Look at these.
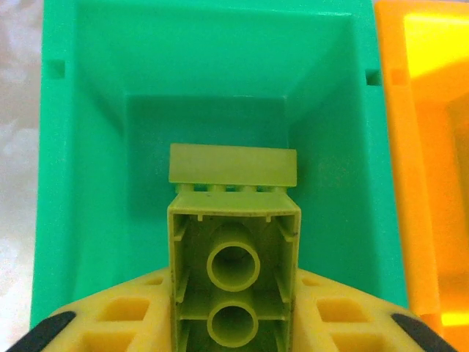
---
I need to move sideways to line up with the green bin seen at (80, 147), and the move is 2.0 inches left.
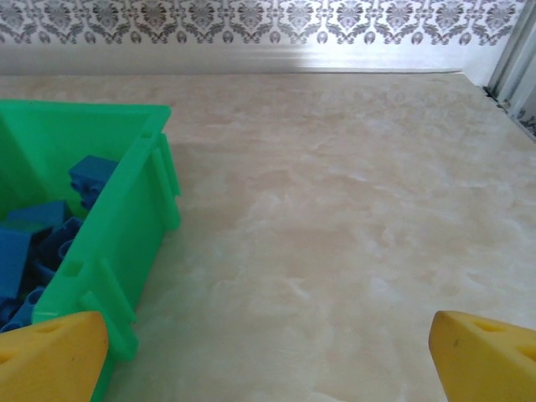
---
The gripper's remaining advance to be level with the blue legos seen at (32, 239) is 2.8 inches.
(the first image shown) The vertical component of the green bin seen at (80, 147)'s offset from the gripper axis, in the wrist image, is 1.5 inches up.
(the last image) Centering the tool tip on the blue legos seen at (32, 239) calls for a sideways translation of 4.7 inches left.
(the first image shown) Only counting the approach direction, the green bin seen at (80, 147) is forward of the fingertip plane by 0.9 inches.
